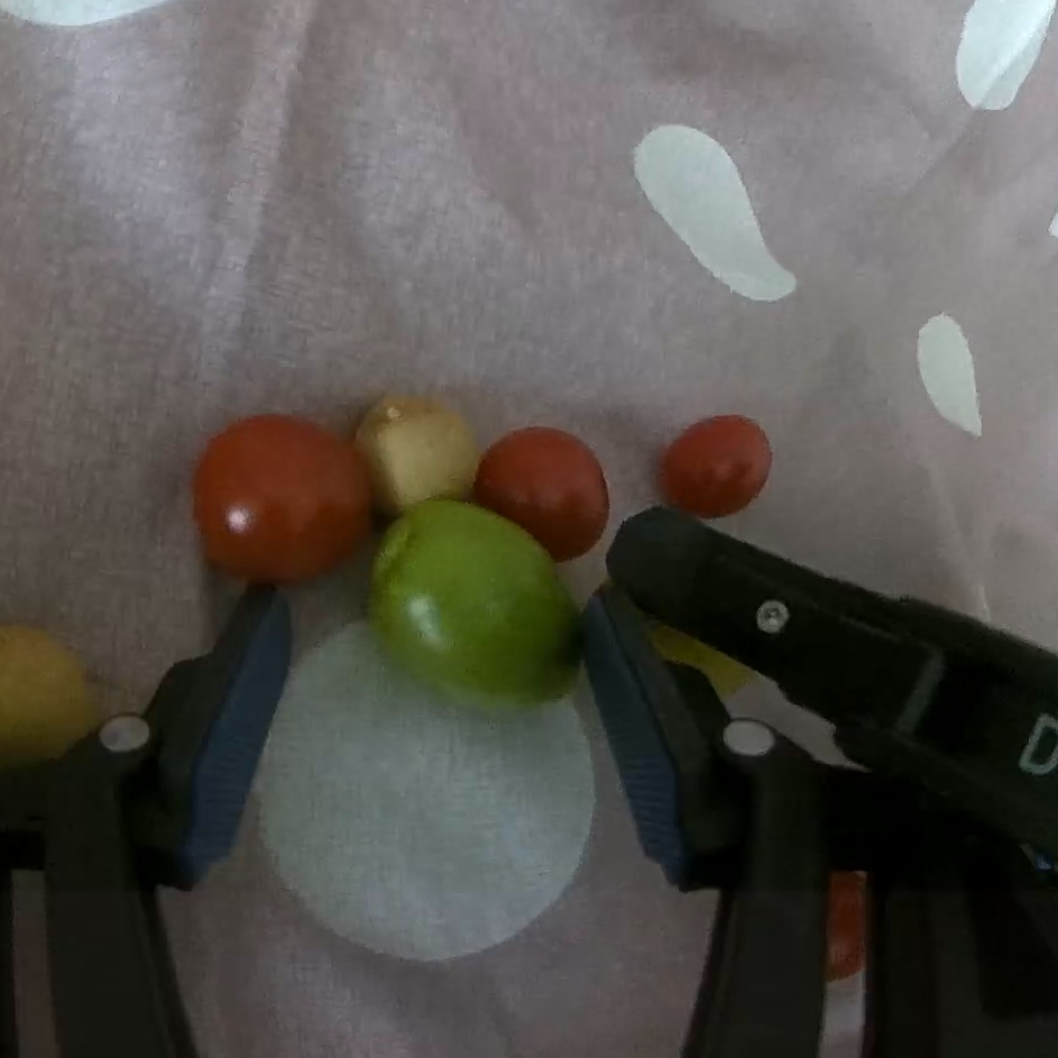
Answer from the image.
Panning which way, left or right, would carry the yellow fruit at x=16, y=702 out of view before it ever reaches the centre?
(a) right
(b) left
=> a
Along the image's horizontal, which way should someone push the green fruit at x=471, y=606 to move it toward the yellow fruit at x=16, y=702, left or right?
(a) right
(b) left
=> b
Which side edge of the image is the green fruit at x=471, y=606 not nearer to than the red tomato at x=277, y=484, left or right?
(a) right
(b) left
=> b
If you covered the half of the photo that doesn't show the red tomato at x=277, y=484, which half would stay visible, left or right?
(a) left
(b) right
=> a
